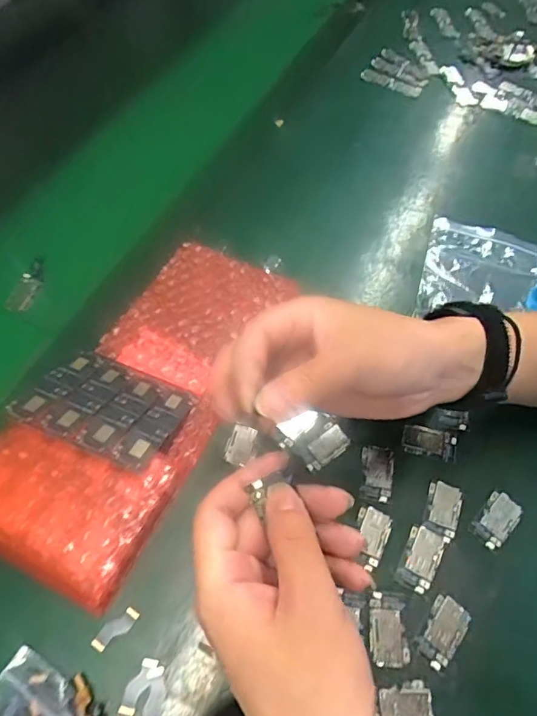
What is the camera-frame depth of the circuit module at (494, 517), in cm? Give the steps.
Edge pixels: (516, 502), (485, 547)
Physical size across the view ≈ 3.6 cm
Size in pixels = √((516 - 485)² + (547 - 502)²) = 55 px
Focal length ≈ 480 px
Distance = focal length · physical size / size in pixels = 480 · 3.6 / 55 = 31.4 cm
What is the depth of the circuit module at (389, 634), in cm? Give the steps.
Edge pixels: (385, 593), (391, 668)
Physical size across the view ≈ 4.5 cm
Size in pixels = √((391 - 385)² + (668 - 593)²) = 75 px
Distance = focal length · physical size / size in pixels = 480 · 4.5 / 75 = 28.8 cm
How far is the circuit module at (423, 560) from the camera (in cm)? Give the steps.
Edge pixels: (430, 529), (409, 588)
Physical size across the view ≈ 4.0 cm
Size in pixels = √((430 - 409)² + (588 - 529)²) = 63 px
Distance = focal length · physical size / size in pixels = 480 · 4.0 / 63 = 30.5 cm
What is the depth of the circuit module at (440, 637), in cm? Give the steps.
Edge pixels: (461, 606), (431, 667)
Physical size across the view ≈ 4.1 cm
Size in pixels = √((461 - 431)² + (667 - 606)²) = 68 px
Distance = focal length · physical size / size in pixels = 480 · 4.1 / 68 = 28.9 cm
